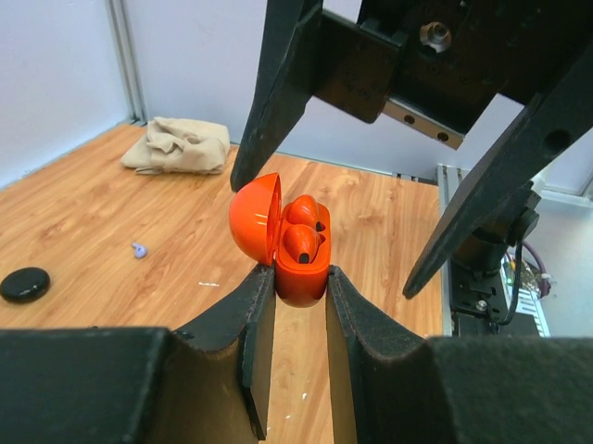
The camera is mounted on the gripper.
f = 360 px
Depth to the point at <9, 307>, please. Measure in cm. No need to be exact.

41 centimeters

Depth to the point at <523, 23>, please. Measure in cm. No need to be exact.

13 centimeters

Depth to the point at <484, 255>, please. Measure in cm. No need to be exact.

48 centimeters

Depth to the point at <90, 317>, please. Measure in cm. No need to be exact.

41 centimeters

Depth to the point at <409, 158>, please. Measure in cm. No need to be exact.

79 centimeters

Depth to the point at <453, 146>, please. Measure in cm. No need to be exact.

19 centimeters

